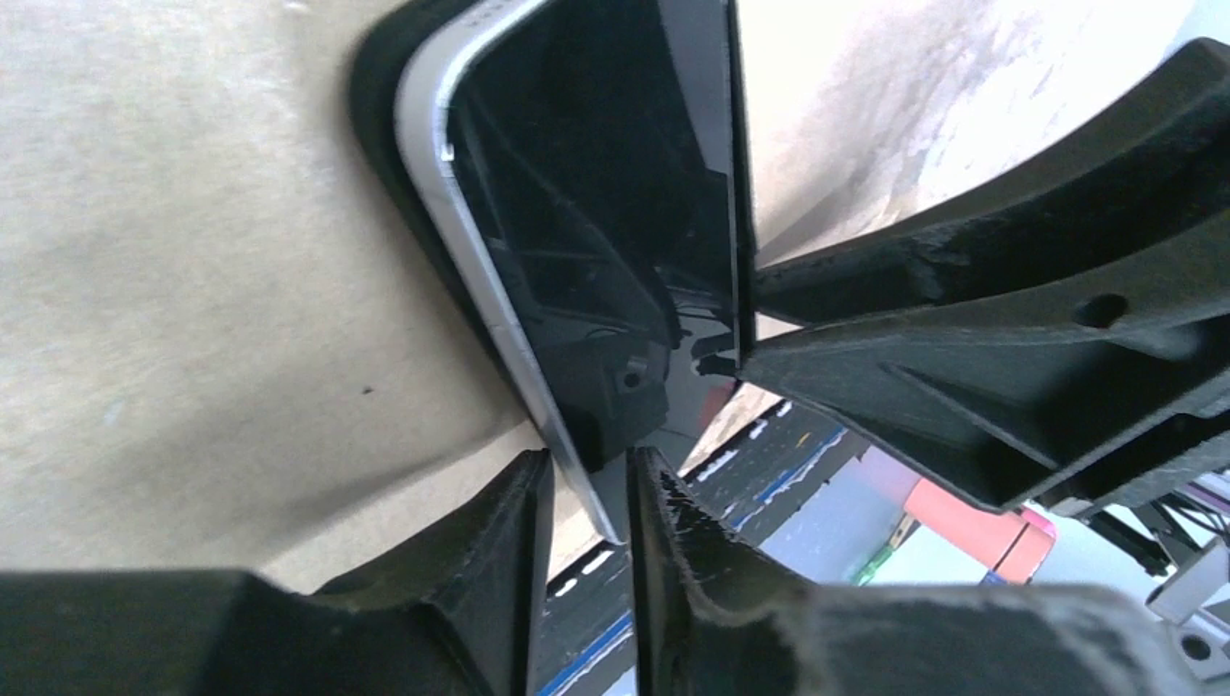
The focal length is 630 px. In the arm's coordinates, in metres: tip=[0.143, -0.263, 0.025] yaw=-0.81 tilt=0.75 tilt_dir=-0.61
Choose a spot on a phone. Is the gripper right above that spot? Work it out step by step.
Phone: at (557, 116)
Going straight down, the gripper lands at: (582, 451)
Offset right in the picture: about 0.000 m
Offset up in the picture: about 0.079 m
Picture right, in the arm's axes = (cos(yaw), sin(yaw)) = (cos(-0.81), sin(-0.81)) = (0.689, -0.724)
Picture up, in the arm's axes = (-sin(yaw), cos(yaw)) = (0.724, 0.689)
Move = offset right * picture right + offset up * picture up = 0.000 * (0.689, -0.724) + 0.079 * (0.724, 0.689) = (0.057, 0.054) m
Goal = tip + move = (0.143, -0.263) + (0.057, 0.054) = (0.200, -0.209) m
Distance to move = sqrt(0.057^2 + 0.054^2) = 0.079 m
Lined up (within 0.02 m)? 0.079 >= 0.02, so no
